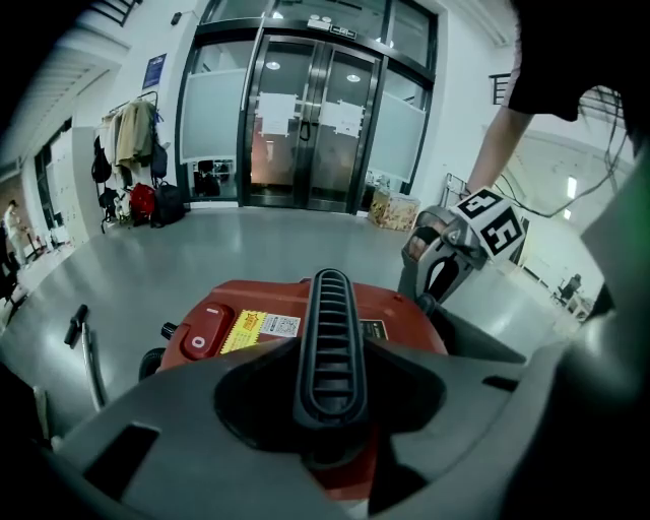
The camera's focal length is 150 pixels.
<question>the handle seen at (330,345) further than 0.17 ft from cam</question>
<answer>yes</answer>
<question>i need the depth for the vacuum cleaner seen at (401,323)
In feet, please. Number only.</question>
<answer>0.4</answer>
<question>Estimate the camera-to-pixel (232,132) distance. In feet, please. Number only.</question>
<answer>4.6</answer>
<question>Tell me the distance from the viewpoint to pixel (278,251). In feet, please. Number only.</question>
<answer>3.6</answer>
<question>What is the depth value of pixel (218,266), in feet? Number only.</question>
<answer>2.8</answer>
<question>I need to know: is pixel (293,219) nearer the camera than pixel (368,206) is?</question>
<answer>yes</answer>
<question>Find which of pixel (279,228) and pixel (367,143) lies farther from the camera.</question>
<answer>pixel (367,143)</answer>
